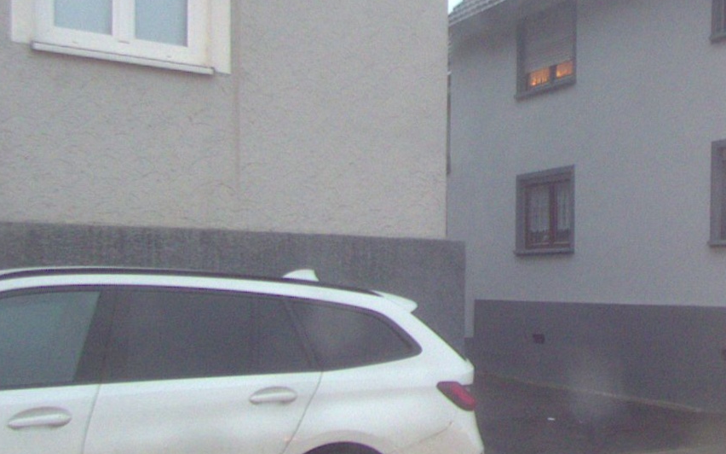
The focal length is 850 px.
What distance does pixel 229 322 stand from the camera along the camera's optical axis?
4.02m

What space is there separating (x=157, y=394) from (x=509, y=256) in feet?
40.9

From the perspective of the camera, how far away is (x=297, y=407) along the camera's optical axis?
3.97 meters

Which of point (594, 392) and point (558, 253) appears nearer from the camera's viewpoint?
point (594, 392)

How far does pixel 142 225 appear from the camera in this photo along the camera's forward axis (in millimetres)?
5872

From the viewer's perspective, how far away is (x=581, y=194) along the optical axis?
13912mm

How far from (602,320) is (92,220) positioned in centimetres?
938

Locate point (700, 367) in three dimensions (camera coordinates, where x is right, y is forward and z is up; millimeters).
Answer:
(4765, 11360, -1893)

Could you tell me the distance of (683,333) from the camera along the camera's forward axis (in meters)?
11.7

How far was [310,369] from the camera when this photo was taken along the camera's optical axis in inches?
160

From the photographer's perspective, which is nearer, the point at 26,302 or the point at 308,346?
the point at 26,302

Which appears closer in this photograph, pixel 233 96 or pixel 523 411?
pixel 233 96

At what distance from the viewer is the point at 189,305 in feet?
13.1

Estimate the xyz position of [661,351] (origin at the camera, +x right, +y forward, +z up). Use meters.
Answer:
(4.45, 12.04, -1.77)

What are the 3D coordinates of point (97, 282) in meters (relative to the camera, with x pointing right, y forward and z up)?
(-1.15, 3.92, -0.25)

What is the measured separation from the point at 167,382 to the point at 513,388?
9596 millimetres

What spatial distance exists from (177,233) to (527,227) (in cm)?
1044

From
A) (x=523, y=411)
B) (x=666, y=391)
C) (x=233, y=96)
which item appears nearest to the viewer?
(x=233, y=96)

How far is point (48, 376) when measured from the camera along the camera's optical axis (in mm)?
3627

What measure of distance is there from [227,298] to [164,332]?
0.36 m

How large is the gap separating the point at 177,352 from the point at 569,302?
10976mm

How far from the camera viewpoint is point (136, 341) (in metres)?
3.80

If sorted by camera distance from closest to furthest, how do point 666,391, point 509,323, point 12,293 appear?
point 12,293 → point 666,391 → point 509,323
